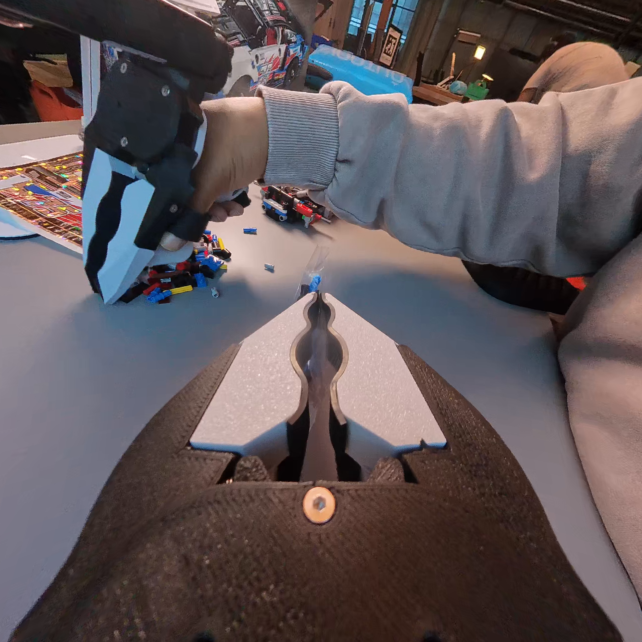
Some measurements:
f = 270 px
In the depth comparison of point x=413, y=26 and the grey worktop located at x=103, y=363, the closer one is the grey worktop located at x=103, y=363.
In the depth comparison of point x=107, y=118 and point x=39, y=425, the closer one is point x=39, y=425.
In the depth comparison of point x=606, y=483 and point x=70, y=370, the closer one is point x=70, y=370.
